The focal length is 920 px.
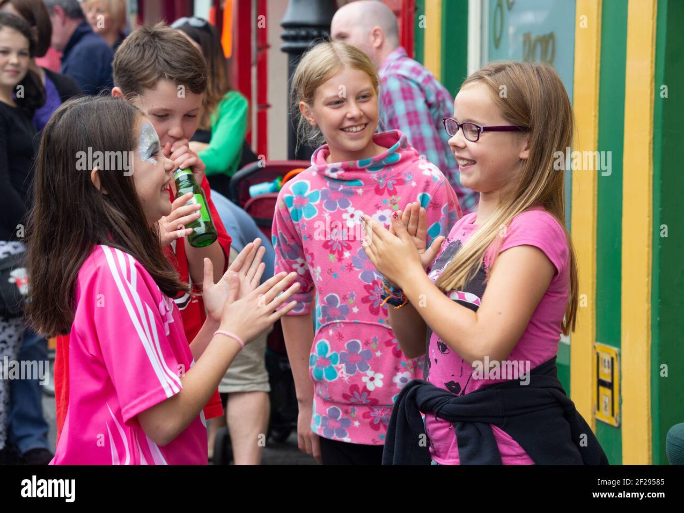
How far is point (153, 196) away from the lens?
7.65 ft

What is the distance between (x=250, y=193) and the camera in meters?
5.06

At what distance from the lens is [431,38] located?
662 cm

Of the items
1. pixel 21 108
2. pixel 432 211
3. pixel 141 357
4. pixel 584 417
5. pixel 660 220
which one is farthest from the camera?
pixel 21 108

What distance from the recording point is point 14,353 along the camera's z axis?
501 cm

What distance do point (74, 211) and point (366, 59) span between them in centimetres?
127

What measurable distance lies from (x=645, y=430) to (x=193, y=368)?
2.10 metres

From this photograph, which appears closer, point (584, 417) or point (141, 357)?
point (141, 357)

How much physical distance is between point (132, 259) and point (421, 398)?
2.56 ft

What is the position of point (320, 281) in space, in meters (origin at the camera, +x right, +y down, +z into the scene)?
(-0.07, 0.08, 2.93)

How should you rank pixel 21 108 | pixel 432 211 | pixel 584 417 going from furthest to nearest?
1. pixel 21 108
2. pixel 584 417
3. pixel 432 211

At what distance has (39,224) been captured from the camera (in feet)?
7.46

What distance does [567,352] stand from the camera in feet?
14.4

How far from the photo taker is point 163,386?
203 centimetres

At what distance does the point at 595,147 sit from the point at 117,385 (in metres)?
2.59

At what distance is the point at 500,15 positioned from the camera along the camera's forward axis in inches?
223

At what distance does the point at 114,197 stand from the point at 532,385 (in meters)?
1.11

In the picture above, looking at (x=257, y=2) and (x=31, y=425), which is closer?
(x=31, y=425)

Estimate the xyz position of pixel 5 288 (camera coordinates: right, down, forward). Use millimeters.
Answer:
(-1719, 163, 4681)

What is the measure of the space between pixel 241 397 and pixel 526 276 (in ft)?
9.47

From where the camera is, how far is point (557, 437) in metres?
2.16

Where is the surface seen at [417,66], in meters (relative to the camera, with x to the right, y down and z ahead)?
(0.37, -0.94, 4.53)
